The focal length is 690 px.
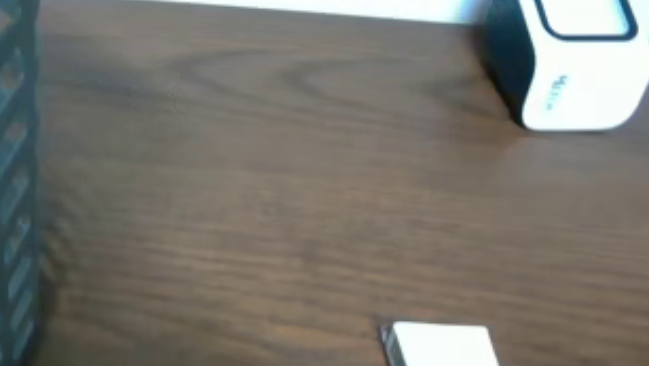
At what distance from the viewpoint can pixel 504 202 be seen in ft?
1.568

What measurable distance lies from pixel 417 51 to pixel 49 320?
37.5cm

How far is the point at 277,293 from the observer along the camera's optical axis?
0.388 metres

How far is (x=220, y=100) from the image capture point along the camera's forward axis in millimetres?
503

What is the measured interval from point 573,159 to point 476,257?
5.15 inches

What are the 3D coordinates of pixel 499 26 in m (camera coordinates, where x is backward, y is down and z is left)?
(-0.566, -0.118, -0.129)

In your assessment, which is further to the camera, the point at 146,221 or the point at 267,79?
the point at 267,79

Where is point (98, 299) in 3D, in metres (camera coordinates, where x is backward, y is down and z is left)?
(-0.359, 0.064, 0.124)

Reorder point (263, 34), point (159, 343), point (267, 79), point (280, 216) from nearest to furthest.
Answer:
point (159, 343), point (280, 216), point (267, 79), point (263, 34)

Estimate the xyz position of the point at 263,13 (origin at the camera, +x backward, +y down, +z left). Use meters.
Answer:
(-0.597, -0.143, 0.055)

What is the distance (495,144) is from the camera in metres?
0.519

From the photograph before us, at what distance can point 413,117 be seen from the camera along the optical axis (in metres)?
0.526

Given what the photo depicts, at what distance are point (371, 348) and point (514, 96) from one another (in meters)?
0.250

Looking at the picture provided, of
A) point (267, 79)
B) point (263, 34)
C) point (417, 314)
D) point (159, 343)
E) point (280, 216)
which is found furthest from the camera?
point (263, 34)

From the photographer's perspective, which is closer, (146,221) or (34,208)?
(34,208)

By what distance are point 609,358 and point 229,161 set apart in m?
0.250

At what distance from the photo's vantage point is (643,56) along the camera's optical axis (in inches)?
20.32

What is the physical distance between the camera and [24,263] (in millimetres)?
255

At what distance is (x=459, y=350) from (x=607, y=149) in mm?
250

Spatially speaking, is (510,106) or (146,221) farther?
(510,106)

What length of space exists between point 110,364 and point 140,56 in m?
0.275

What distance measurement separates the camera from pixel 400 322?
35.8cm

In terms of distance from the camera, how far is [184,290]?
14.76 inches
